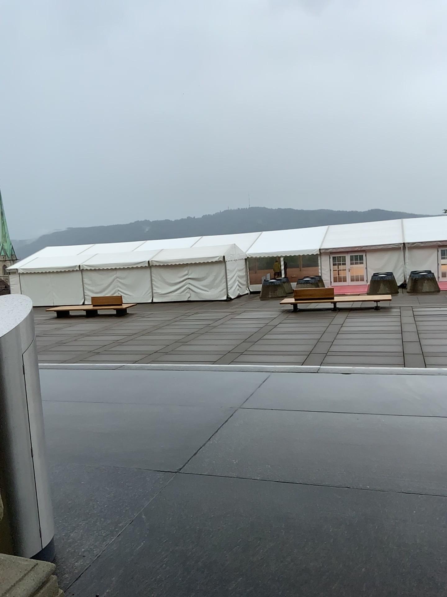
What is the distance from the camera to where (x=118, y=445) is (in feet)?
12.3

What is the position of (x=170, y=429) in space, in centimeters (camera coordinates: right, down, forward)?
(-44, 107, 403)

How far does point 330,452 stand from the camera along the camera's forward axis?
3438 mm

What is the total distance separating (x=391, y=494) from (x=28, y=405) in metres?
2.02

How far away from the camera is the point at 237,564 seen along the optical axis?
7.43 feet

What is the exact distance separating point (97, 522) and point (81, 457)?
974 mm

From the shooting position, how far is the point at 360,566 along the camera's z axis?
7.19 feet

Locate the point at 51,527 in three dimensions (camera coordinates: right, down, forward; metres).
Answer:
(-0.83, 1.10, 2.38)

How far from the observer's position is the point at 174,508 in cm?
279

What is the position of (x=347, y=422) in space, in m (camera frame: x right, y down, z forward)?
(0.99, 1.01, 4.01)

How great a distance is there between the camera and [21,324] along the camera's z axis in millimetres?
2227

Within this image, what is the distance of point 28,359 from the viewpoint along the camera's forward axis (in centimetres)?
226

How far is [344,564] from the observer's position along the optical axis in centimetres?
221

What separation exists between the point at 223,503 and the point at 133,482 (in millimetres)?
666

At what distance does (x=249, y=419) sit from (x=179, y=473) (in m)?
1.05

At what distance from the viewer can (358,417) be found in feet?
13.4
